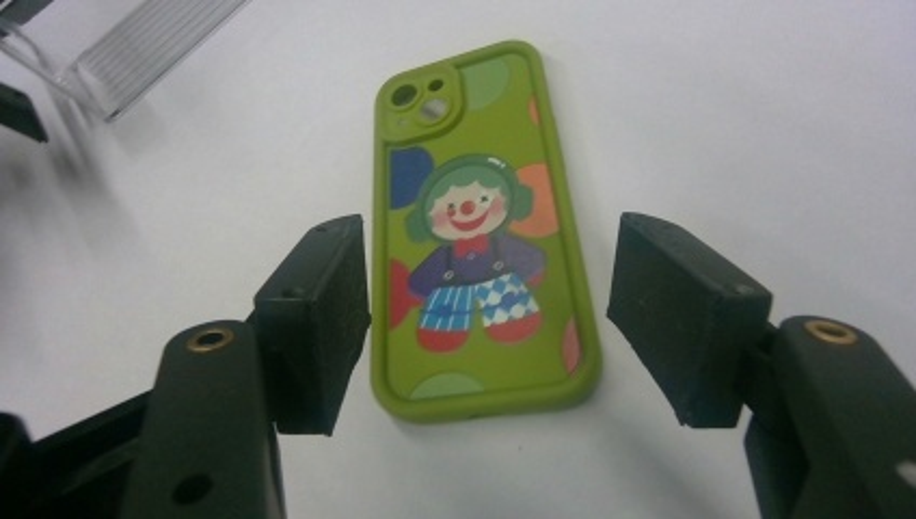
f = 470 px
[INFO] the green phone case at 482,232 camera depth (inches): 7
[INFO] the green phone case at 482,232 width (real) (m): 0.07
